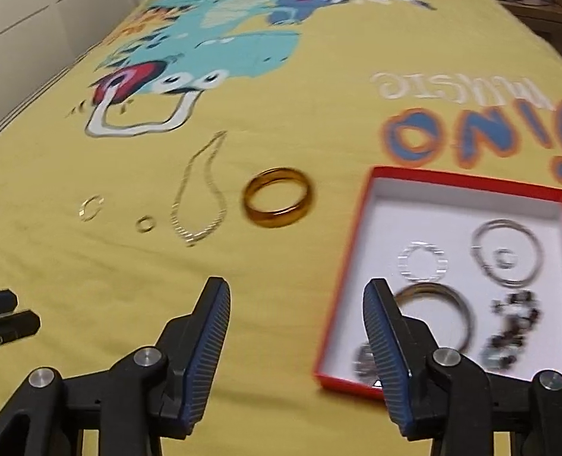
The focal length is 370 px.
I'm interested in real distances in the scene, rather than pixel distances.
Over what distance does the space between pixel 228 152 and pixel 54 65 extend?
1.361 m

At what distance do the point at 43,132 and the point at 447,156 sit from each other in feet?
2.488

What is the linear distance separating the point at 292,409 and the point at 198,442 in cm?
7.4

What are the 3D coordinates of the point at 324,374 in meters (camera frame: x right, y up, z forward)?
(0.028, -0.098, 0.228)

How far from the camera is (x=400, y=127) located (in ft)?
1.399

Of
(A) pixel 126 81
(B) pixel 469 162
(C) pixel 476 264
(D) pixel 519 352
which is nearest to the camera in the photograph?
(D) pixel 519 352

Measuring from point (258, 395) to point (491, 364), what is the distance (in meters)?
0.174

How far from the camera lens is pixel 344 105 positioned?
48.2 cm

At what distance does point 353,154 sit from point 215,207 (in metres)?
0.164

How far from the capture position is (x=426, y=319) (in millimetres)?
267

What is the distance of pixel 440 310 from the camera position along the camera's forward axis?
27.1 centimetres

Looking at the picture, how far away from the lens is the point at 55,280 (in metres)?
0.364

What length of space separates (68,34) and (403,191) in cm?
166.5

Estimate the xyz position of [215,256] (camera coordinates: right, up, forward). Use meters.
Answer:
(-0.062, -0.028, 0.345)

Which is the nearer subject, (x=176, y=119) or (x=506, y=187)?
(x=506, y=187)

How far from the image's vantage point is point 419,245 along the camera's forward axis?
1.032ft

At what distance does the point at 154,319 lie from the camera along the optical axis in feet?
1.017

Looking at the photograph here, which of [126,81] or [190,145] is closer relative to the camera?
[190,145]

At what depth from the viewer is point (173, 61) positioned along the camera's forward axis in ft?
2.382

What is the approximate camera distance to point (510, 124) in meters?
0.391

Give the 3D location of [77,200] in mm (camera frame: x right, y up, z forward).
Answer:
(-280, 31, 447)

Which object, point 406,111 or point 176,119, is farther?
point 176,119

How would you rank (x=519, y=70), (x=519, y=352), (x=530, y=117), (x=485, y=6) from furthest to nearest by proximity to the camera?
(x=485, y=6), (x=519, y=70), (x=530, y=117), (x=519, y=352)
